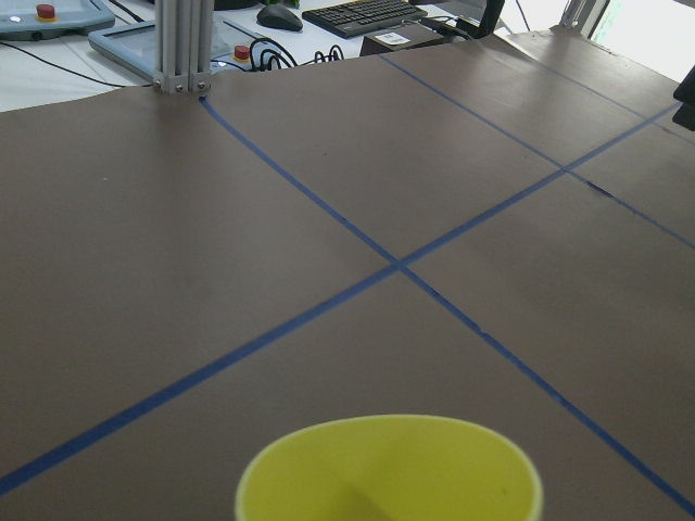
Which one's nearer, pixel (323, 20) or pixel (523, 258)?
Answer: pixel (523, 258)
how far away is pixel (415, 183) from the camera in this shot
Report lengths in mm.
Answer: 621
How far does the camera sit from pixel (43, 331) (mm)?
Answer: 359
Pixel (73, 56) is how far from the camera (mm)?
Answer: 772
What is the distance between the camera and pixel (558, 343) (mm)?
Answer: 470
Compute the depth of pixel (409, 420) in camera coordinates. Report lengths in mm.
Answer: 172
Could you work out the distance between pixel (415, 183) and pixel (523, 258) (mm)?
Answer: 158
